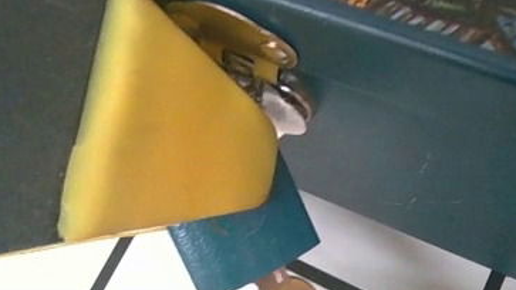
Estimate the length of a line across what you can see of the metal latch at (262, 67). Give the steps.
Real size ≈ 2.8 cm
Edges: (203, 1), (310, 119)
Apparent size = sqrt((310 - 203)^2 + (119 - 1)^2) = 159 px
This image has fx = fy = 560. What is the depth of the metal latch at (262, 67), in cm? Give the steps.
Distance from the camera = focal length * real size / apparent size = 560 * 2.8 / 159 = 9.9 cm
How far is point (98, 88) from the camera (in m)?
0.07
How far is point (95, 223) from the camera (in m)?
0.07
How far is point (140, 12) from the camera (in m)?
0.07
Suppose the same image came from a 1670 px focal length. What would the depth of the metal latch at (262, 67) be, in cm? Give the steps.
Distance from the camera = focal length * real size / apparent size = 1670 * 2.8 / 159 = 29.4 cm
